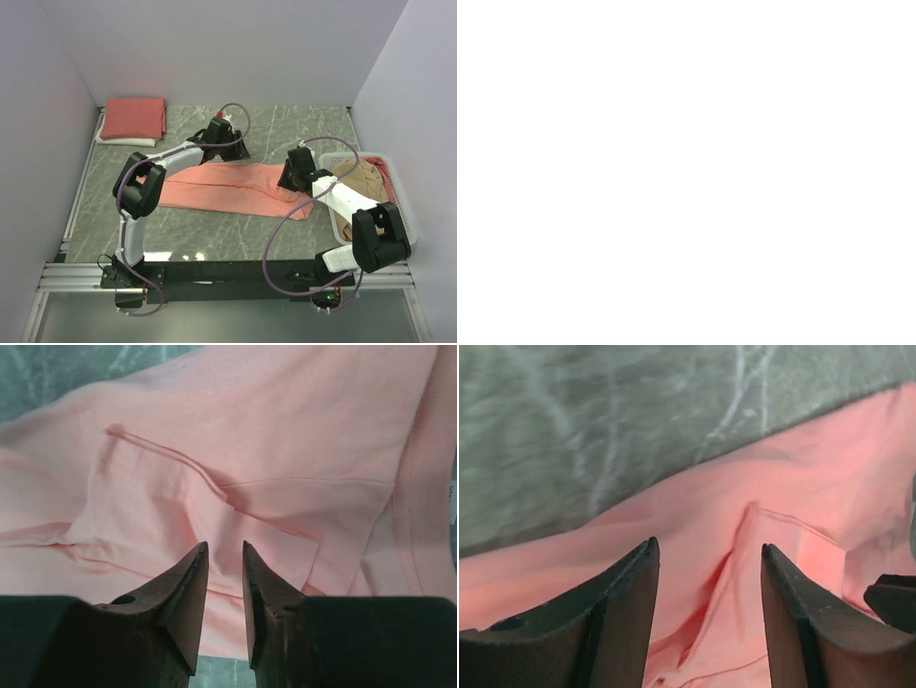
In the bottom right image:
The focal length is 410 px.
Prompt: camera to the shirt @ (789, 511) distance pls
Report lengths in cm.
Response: 25.3

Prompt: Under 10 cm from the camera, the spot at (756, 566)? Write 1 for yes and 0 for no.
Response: 0

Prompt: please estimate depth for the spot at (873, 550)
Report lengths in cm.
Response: 32.2

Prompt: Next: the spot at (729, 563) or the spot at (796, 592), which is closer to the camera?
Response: spot at (796, 592)

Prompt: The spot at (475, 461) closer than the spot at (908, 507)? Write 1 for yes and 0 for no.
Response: 1

